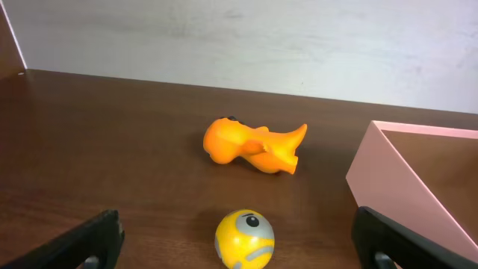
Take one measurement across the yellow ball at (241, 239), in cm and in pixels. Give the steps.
Actual span: about 5.6 cm
Endpoints: (215, 239), (274, 239)
Span in the image = 274 - 215 = 59 px
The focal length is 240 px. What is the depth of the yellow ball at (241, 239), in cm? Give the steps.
Depth = focal length * actual span / span in the image = 240 * 5.6 / 59 = 22.8 cm
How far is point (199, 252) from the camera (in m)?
0.25
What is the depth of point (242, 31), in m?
0.55
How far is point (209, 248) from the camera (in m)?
0.26
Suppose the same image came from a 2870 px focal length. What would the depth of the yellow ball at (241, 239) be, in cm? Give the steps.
Depth = focal length * actual span / span in the image = 2870 * 5.6 / 59 = 272.4 cm
